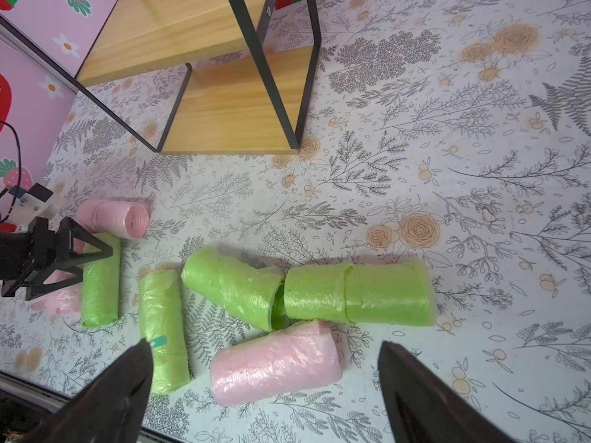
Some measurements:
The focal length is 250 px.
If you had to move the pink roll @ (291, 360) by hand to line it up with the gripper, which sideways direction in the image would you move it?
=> Left
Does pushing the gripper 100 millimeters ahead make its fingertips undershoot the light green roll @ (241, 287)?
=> Yes
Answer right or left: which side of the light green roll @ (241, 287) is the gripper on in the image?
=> Right
